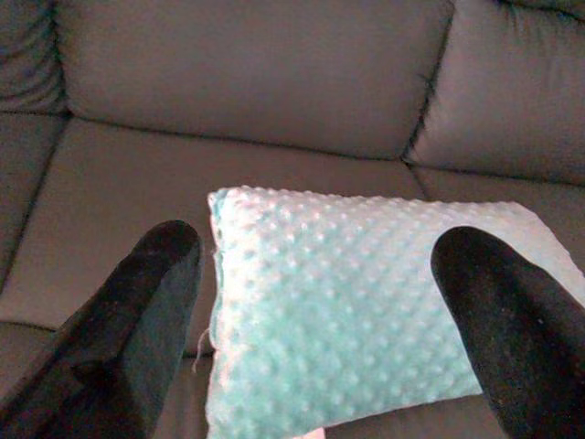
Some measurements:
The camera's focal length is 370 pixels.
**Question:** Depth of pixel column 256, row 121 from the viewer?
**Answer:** about 51.7 centimeters

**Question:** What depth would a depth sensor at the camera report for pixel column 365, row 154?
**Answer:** about 59.7 centimeters

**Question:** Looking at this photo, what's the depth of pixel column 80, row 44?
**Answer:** about 45.3 centimeters

